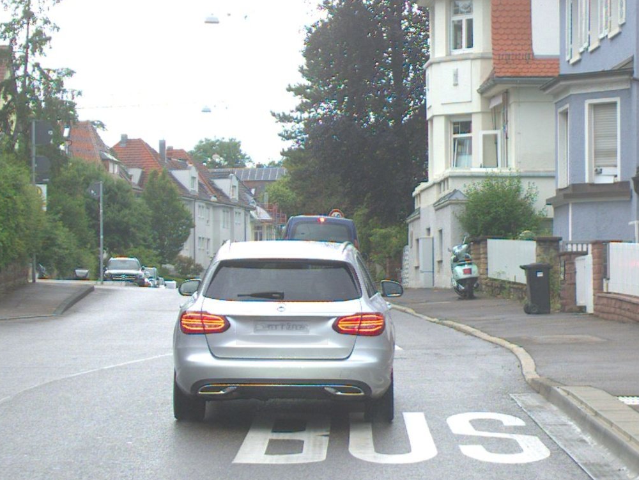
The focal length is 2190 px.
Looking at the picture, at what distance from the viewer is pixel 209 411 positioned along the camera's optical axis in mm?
17112

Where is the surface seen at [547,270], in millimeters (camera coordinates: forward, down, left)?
(39384, 539, -4107)

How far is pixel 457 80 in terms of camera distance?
2424 inches

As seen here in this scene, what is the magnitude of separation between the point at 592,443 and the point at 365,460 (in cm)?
167

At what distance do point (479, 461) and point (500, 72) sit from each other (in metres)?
46.3

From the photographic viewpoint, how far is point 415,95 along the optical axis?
70459 mm

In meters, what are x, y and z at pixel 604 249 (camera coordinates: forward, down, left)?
(39.41, 0.17, -5.14)

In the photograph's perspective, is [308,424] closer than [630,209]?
Yes

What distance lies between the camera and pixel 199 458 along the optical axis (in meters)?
15.0

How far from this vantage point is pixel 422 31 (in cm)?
6896

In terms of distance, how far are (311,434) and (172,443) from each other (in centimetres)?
139

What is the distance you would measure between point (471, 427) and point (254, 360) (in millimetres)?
1988

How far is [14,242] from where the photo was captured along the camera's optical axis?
3983cm

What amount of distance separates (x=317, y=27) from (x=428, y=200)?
25.0 ft

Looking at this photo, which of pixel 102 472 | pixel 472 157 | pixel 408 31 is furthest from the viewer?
pixel 408 31

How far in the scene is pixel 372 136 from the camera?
69.7m

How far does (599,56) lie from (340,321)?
111 feet

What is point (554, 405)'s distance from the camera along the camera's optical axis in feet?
62.3

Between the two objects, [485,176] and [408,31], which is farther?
[408,31]

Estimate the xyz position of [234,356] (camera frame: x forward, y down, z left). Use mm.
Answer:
(16394, 866, 634)

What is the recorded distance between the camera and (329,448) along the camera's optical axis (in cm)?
1563

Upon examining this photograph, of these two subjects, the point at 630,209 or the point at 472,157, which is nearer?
the point at 630,209

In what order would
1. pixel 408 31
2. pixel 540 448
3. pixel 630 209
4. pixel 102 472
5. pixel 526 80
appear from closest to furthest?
1. pixel 102 472
2. pixel 540 448
3. pixel 630 209
4. pixel 526 80
5. pixel 408 31
